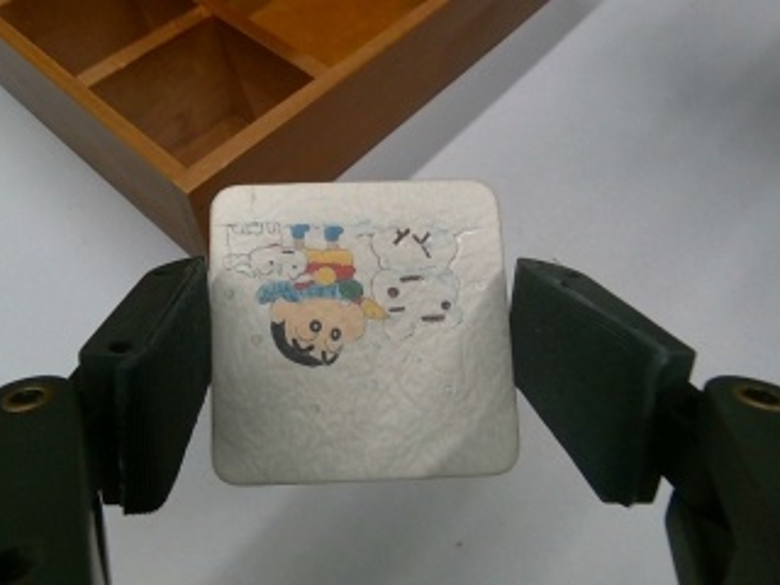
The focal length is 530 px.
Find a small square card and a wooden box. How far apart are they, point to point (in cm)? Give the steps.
Small square card: at (364, 371), depth: about 9.2 cm
Wooden box: at (205, 93), depth: about 22.0 cm
Gap in the image plane: about 11.2 cm
Depth gap = 22.0 - 9.2 = 12.8 cm
Distance = sqrt(gap in the image plane^2 + depth gap^2) = sqrt(11.2^2 + 12.8^2) = 17.0 cm
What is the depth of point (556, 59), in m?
0.261
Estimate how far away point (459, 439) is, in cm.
9.2
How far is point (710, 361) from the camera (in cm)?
18.5
